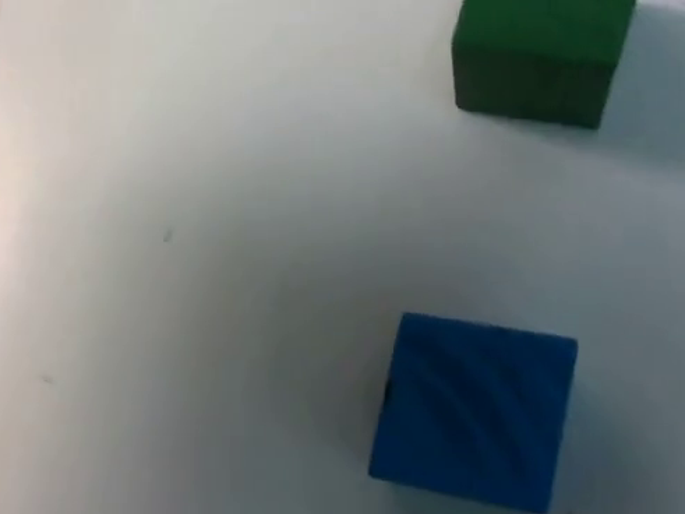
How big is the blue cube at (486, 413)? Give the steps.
Physical size ≈ 4.8 cm
Endpoints: (384, 395), (562, 427)
Size in pixels = √((562 - 384)² + (427 - 395)²) = 181 px
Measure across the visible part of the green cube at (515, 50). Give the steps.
Physical size ≈ 4.8 cm
Endpoints: (453, 42), (616, 65)
Size in pixels = √((616 - 453)² + (65 - 42)²) = 165 px
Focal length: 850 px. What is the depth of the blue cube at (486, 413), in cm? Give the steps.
Distance = focal length × physical size / size in pixels = 850 × 4.8 / 181 = 22.5 cm
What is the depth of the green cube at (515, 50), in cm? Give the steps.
Distance = focal length × physical size / size in pixels = 850 × 4.8 / 165 = 24.7 cm
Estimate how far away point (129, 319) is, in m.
0.326
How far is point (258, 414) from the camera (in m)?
0.306
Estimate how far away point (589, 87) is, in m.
0.266
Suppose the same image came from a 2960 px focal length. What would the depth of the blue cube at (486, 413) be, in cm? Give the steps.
Distance = focal length × physical size / size in pixels = 2960 × 4.8 / 181 = 78.5 cm
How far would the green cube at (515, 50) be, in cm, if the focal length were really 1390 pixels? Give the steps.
Distance = focal length × physical size / size in pixels = 1390 × 4.8 / 165 = 40.4 cm
